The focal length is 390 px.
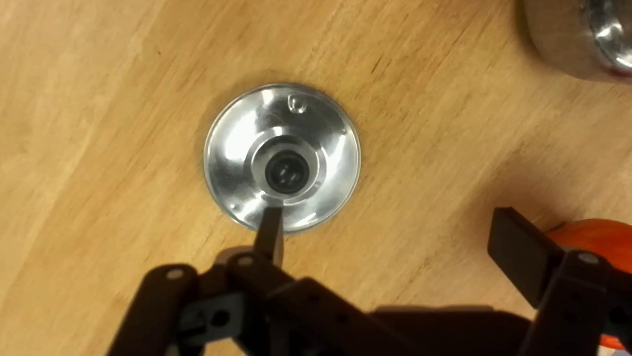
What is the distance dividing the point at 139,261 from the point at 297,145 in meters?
0.13

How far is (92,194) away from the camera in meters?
0.23

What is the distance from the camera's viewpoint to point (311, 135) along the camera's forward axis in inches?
8.94

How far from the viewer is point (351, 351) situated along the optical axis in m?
0.07

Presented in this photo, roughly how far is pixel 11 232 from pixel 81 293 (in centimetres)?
5.5

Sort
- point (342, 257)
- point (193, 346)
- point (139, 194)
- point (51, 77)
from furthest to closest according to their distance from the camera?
point (342, 257) → point (139, 194) → point (51, 77) → point (193, 346)

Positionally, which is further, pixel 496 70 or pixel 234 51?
pixel 496 70

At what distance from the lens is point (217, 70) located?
0.22m

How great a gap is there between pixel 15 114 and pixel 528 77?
11.99 inches

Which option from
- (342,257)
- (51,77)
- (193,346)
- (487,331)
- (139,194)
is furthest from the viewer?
(342,257)

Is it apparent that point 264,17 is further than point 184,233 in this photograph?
No

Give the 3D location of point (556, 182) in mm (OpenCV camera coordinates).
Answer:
(176, 3, 282)

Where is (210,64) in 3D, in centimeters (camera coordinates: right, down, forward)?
(-5.9, -6.4, 21.9)

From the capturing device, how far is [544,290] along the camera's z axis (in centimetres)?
12.6

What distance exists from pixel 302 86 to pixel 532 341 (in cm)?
18.0

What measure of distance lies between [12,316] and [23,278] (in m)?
0.03

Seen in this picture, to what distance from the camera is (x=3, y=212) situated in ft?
0.75

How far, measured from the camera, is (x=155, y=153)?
23.0 centimetres

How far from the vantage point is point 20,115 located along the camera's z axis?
0.21 m

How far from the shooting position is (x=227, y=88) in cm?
22.4

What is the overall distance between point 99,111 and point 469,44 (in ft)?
0.73

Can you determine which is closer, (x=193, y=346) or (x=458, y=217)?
(x=193, y=346)

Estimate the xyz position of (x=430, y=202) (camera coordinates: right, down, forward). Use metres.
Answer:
(0.080, 0.017, 0.270)
